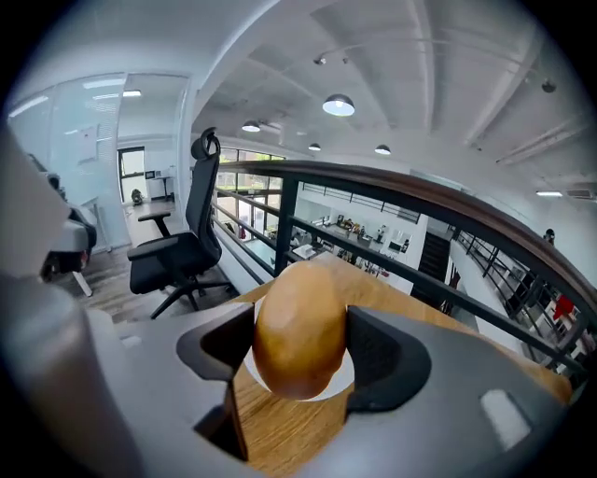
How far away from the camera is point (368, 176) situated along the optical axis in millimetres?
311

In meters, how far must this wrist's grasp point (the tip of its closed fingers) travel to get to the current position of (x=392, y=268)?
0.36

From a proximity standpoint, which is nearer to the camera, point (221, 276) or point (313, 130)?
point (221, 276)

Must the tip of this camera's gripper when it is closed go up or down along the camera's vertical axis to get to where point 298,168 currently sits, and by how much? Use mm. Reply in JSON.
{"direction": "up", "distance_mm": 283}

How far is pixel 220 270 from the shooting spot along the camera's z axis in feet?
4.00

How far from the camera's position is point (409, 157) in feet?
12.93

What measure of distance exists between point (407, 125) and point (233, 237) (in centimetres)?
599.6

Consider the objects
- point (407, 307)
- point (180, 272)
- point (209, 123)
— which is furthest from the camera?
point (209, 123)

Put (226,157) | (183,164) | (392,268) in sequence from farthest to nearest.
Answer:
(226,157) → (183,164) → (392,268)

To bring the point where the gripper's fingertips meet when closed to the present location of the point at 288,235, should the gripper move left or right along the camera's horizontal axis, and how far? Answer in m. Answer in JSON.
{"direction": "left", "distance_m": 0.047}

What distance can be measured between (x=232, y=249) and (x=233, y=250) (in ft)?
0.08

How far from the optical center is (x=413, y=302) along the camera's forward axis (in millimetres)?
220

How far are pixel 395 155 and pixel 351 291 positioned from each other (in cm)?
619.2

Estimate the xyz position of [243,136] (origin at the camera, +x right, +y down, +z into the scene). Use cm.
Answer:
(-205.5, -360.2, 430.1)

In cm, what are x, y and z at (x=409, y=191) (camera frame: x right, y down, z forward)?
(23.6, -9.5, 25.4)

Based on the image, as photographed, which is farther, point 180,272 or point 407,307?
point 180,272

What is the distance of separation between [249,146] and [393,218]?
6.00 meters

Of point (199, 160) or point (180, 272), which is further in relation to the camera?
point (199, 160)

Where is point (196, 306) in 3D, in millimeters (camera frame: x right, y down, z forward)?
(-706, 482, 767)

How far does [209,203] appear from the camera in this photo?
63.1 cm

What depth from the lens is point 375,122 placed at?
385.4 centimetres

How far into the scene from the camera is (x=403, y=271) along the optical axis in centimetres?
32.9

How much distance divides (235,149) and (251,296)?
627.5cm

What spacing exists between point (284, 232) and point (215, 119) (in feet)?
17.65

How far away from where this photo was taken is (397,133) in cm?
378.5

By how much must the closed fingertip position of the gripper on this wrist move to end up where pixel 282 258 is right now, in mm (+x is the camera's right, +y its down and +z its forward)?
(-82, 56, 568)

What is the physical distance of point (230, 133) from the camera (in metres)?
3.97
